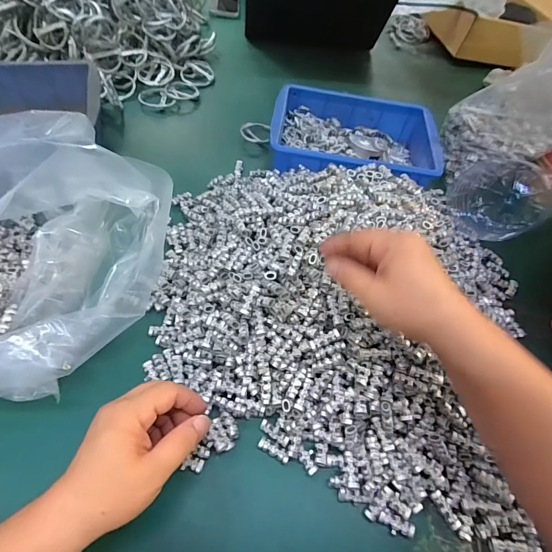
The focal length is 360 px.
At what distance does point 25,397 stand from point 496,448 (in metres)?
0.376

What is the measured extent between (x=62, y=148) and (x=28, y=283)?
5.96 inches

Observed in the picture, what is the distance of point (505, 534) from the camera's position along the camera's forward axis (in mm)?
307

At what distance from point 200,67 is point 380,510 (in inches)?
29.36

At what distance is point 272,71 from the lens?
760 millimetres

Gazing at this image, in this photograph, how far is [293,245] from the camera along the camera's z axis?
0.372 metres

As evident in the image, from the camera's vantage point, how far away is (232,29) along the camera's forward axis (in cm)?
80.5

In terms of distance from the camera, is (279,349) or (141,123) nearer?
(279,349)

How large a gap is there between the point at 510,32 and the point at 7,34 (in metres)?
0.927

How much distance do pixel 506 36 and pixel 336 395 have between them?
81.1 centimetres

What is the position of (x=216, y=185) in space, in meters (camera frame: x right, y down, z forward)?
(-0.085, -0.129, 0.507)

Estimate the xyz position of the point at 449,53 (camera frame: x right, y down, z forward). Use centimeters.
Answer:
(39.7, -50.9, 81.6)

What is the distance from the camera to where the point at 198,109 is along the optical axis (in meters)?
0.643

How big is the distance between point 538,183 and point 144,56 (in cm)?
67.7

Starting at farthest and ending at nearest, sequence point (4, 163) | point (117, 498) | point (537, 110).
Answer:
point (537, 110) > point (4, 163) > point (117, 498)

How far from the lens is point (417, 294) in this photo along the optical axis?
240 millimetres

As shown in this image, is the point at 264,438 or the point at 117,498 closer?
the point at 117,498

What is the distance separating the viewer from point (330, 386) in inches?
13.22

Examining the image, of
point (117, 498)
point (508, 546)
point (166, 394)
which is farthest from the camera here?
point (508, 546)

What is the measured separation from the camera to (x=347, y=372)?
33.5 centimetres

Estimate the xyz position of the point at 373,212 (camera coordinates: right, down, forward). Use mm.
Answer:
(107, -70, 392)

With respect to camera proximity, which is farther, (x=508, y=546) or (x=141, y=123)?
(x=141, y=123)

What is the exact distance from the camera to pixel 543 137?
54.7 cm
